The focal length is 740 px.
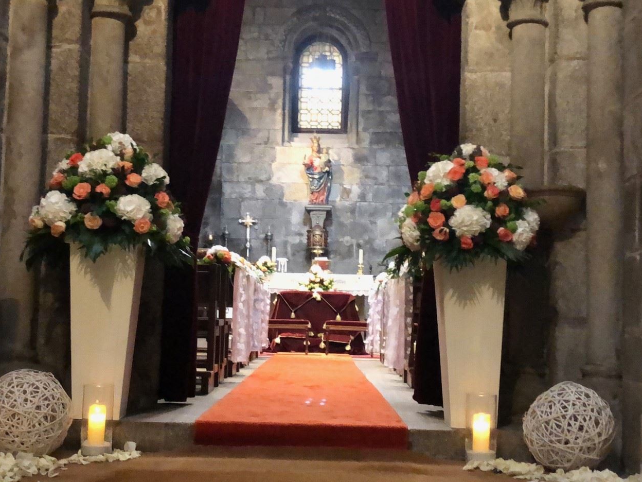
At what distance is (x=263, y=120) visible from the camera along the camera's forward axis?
1259 centimetres

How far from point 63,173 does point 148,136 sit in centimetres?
82

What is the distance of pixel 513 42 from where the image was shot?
435cm

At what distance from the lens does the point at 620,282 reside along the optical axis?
12.3ft

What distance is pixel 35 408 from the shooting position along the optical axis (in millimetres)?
3258

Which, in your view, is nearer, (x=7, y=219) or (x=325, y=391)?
(x=7, y=219)

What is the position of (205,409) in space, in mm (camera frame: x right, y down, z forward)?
(-658, 956, 4205)

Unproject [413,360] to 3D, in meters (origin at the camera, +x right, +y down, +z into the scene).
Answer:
(0.71, 0.91, 5.67)

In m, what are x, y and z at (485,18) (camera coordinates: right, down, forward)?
(1.00, -1.35, 4.47)

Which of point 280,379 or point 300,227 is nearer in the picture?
point 280,379

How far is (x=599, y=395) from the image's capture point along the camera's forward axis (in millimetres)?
3674

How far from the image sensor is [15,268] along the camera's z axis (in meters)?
4.07

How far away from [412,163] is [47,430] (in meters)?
2.53

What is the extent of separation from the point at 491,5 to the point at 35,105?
275cm

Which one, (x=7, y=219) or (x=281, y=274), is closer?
(x=7, y=219)

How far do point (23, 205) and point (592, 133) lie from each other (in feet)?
10.2

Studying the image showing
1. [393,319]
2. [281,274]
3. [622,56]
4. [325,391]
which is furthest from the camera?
[281,274]

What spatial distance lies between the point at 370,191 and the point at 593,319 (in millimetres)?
8721

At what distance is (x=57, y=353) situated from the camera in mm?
4155

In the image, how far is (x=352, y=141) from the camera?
496 inches

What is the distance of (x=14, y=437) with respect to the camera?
127 inches

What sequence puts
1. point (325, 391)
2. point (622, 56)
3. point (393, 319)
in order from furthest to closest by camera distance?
point (393, 319) > point (325, 391) > point (622, 56)

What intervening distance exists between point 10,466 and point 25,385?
371 mm
